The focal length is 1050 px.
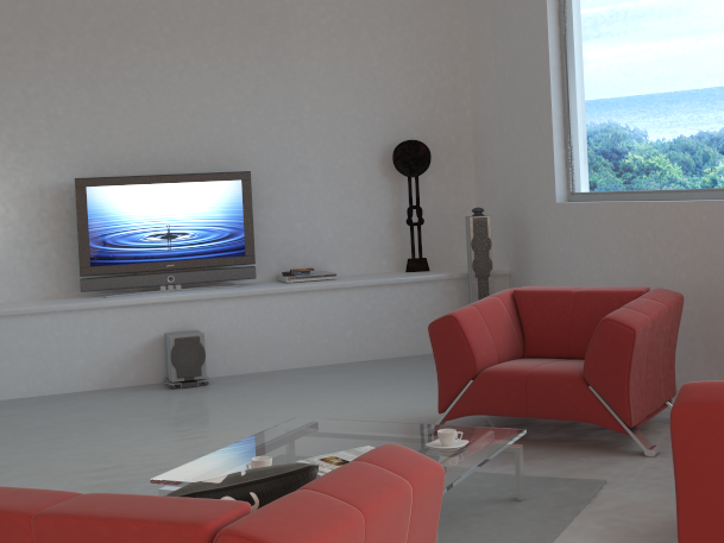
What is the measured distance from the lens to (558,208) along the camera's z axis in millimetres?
7956

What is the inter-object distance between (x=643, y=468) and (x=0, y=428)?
3.98 meters

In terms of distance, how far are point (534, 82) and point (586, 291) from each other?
2.71m

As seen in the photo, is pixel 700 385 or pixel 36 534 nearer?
pixel 36 534

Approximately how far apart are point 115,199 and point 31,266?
841 mm

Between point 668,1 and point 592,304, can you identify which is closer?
point 592,304

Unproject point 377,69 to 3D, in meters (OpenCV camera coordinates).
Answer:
(0.13, -1.75, 9.05)

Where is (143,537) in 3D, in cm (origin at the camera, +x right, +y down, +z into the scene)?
(-42, 52, 211)

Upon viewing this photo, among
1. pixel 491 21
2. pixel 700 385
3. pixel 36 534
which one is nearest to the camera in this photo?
pixel 36 534

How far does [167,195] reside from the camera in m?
8.32

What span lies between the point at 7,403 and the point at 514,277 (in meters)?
4.03

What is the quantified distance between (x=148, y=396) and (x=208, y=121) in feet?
7.82

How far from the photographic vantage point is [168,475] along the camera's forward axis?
4177mm

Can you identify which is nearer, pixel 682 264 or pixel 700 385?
pixel 700 385

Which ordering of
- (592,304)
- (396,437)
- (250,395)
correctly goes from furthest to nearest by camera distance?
(250,395) → (592,304) → (396,437)

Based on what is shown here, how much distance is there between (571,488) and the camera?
4652 mm

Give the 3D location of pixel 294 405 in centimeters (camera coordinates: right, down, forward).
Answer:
(-43, 86, 688)

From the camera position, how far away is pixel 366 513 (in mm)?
2317

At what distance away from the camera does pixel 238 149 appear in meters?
8.72

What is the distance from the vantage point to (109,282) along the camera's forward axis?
823cm

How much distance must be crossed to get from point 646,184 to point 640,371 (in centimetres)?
212

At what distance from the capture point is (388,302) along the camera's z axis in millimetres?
8556

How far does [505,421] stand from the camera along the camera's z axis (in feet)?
20.0
